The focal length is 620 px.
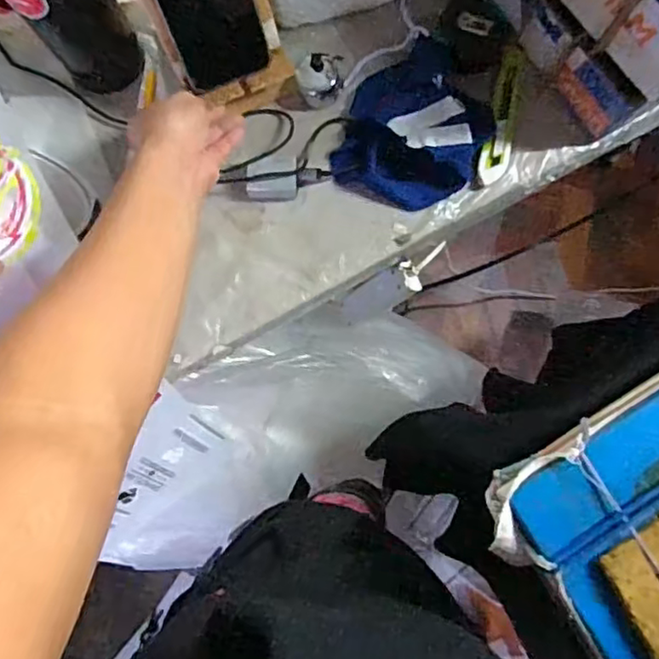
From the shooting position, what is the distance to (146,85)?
0.628 m

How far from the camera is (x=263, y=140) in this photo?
64.0 cm

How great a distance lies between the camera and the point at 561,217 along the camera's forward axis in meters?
1.448

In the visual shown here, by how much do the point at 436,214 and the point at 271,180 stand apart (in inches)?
6.49

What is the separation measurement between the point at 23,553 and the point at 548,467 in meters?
0.288

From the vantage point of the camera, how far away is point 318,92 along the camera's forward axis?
2.030ft

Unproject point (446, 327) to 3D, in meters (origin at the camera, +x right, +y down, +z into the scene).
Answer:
(0.263, -0.006, 1.386)

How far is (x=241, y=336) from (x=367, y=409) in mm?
270

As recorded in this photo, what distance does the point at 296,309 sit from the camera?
602 mm

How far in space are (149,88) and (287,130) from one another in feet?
0.491

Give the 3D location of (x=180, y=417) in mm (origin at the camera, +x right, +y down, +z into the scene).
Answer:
(-141, 82, 602)

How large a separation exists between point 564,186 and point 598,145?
2.872 feet

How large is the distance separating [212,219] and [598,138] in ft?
1.282

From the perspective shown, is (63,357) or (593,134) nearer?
(63,357)

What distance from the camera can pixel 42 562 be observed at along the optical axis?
23.1cm

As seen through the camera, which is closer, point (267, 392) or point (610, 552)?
point (610, 552)

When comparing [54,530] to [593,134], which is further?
[593,134]

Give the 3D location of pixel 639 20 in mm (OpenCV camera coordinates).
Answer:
(260, -258, 491)

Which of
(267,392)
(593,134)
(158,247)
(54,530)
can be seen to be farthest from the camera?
(267,392)

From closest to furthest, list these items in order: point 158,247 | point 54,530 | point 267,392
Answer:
1. point 54,530
2. point 158,247
3. point 267,392

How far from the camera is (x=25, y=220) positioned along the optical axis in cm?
51.2

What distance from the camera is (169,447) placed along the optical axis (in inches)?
24.27

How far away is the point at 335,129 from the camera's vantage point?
24.51 inches
